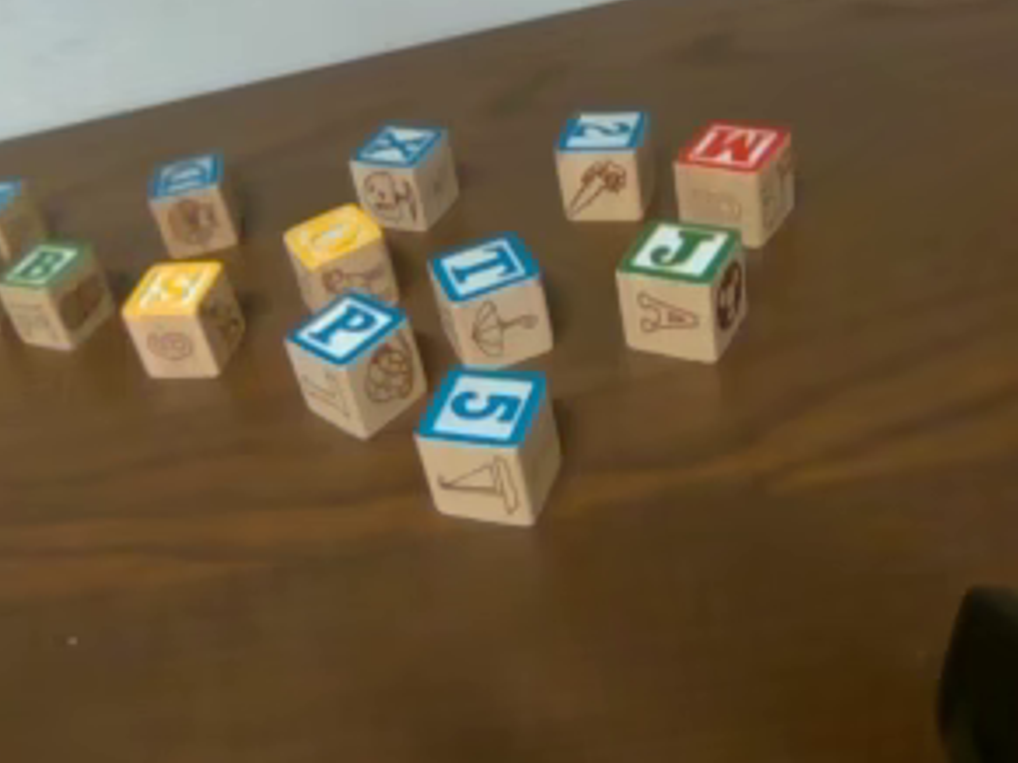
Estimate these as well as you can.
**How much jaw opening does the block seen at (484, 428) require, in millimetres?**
About 38 millimetres, judging by the image.

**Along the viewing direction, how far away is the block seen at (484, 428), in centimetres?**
I'd estimate 30.4 centimetres.

